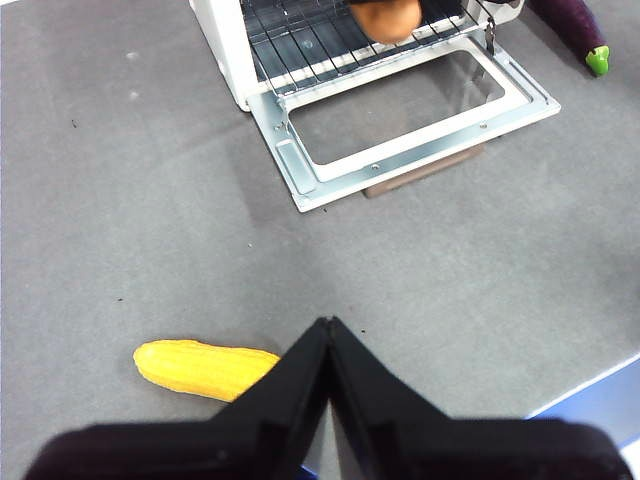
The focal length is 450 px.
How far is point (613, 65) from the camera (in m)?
0.549
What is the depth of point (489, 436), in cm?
5.4
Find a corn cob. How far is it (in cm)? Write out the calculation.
Pixel: (205, 366)
Endpoints: (201, 395), (208, 344)
Apparent size = sqrt((208 - 201)^2 + (395 - 344)^2) = 51 px
Actual size ≈ 4.1 cm
Depth = focal length * actual size / apparent size = 450 * 4.1 / 51 = 36.2 cm
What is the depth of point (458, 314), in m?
0.418
